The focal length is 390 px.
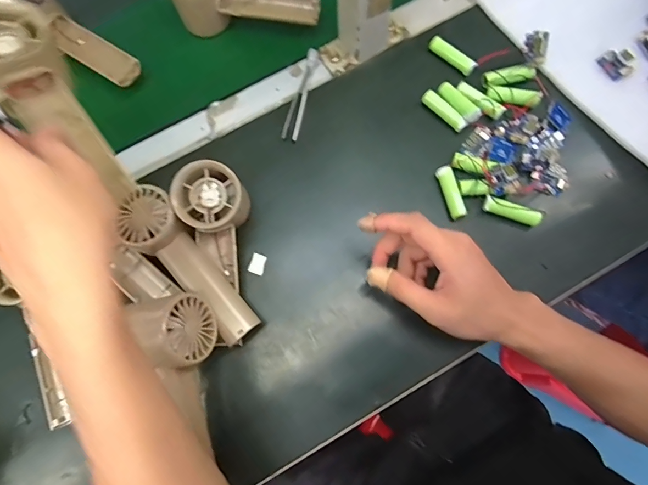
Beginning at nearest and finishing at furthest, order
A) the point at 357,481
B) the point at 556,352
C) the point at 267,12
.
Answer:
the point at 556,352, the point at 267,12, the point at 357,481

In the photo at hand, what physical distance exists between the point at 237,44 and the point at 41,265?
40.2cm

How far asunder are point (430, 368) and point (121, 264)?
0.963 feet

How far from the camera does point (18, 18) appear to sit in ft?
0.834

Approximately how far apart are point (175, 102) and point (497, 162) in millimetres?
417

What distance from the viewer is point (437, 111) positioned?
1.276ft

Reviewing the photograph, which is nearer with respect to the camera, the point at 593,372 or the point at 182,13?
the point at 593,372

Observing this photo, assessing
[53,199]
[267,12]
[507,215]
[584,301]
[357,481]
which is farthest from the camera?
[584,301]

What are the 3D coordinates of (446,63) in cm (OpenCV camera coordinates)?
(13.0, -19.0, 41.2)

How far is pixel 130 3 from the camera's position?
0.479m

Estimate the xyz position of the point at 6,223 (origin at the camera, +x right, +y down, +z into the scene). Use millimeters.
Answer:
(-153, -9, 187)

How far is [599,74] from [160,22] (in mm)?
512

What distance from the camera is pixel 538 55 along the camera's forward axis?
381 millimetres

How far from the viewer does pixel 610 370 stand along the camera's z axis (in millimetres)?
318

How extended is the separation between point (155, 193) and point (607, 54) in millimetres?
465

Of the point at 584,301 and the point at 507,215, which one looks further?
the point at 584,301

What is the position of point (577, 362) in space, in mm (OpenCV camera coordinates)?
(204, 97, 312)

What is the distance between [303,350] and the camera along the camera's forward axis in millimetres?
343

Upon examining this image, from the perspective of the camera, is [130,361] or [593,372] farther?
[593,372]

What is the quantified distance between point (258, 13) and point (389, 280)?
321mm

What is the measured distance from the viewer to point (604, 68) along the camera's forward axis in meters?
0.397

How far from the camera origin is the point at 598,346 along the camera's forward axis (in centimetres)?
32.9

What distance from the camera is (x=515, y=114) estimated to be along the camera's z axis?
1.250 ft
